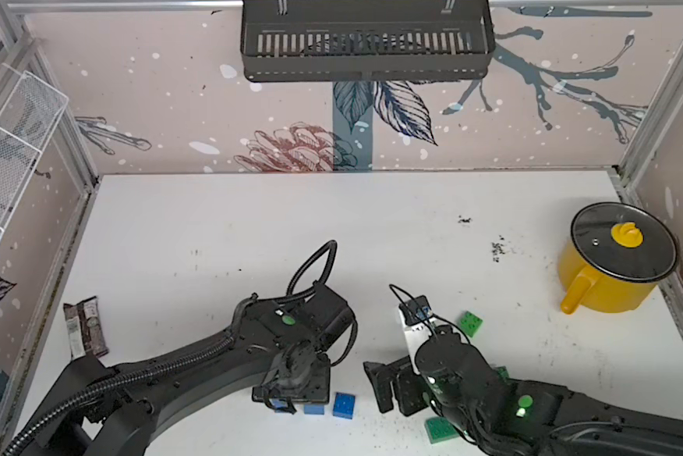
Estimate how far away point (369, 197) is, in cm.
122.1
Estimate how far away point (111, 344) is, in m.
0.975
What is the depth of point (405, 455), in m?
0.859
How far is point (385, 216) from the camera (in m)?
1.159
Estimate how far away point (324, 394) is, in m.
0.776
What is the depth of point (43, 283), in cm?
111.9
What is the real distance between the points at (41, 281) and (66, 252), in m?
0.079
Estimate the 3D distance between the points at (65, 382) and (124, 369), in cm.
4.6
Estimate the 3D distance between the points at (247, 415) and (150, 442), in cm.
41.6
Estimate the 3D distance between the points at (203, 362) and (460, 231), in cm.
72.8
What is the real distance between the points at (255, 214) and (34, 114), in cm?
46.3
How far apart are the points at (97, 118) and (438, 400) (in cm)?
90.1
